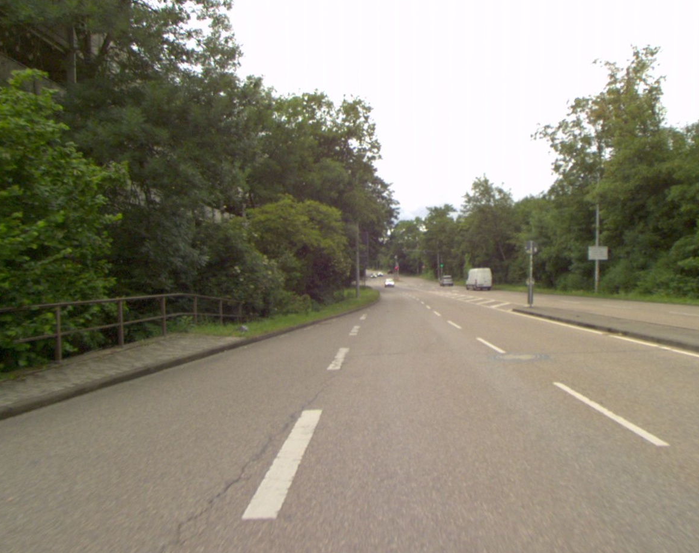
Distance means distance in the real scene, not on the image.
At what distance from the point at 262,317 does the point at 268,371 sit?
13377mm

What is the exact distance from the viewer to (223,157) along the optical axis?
15494 millimetres

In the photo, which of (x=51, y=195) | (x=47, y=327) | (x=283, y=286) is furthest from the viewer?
(x=283, y=286)

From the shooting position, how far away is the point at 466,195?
70865 millimetres

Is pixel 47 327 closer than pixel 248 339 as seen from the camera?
Yes

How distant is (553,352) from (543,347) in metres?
0.93

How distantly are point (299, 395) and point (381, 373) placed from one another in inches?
79.8

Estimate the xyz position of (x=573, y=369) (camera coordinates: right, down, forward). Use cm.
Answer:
(390, 161, 916)

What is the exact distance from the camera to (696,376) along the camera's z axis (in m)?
8.18

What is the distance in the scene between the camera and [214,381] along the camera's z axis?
949cm

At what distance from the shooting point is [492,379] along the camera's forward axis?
28.2 feet

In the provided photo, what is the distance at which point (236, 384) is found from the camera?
924 cm

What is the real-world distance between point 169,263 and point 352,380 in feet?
29.4

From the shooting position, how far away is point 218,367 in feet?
36.5

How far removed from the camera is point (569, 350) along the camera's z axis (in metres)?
11.5

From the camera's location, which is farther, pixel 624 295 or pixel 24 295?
pixel 624 295

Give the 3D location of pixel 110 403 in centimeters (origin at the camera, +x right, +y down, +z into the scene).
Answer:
(-342, 184, 812)

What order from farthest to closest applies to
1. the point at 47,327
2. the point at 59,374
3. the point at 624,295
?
1. the point at 624,295
2. the point at 59,374
3. the point at 47,327

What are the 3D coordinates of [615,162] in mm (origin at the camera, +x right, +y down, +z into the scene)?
(15822, -6691, 31313)

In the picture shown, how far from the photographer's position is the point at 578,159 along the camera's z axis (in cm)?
3913

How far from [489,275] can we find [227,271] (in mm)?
44346

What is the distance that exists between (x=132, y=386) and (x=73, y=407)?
1.32 meters

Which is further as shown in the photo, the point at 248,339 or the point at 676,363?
the point at 248,339
